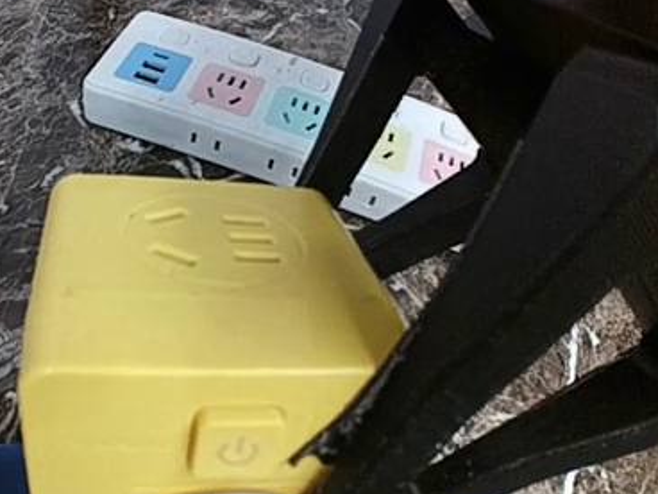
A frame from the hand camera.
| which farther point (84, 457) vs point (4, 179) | point (4, 179) |
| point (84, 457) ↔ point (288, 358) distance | 1.2 inches |
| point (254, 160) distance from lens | 12.3 inches |
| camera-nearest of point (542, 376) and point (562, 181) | point (562, 181) |
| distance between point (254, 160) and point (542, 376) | 7.3 inches |
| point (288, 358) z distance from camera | 3.2 inches |
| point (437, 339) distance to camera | 3.0 inches |
